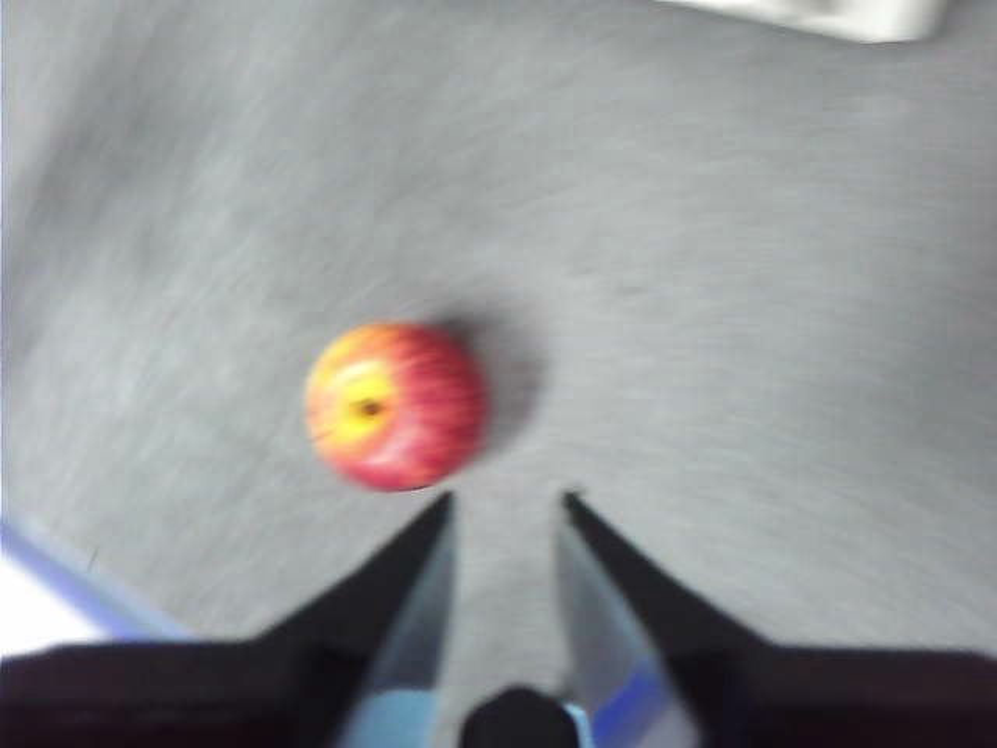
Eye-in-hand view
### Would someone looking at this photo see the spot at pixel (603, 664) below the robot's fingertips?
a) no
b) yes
b

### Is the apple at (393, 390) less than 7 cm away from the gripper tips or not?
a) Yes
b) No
b

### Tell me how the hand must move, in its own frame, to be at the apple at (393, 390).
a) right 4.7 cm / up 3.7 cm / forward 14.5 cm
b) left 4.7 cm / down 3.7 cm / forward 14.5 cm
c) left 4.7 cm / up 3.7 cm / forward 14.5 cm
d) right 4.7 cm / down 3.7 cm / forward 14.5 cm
b

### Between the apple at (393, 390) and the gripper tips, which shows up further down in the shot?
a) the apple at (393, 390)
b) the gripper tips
b

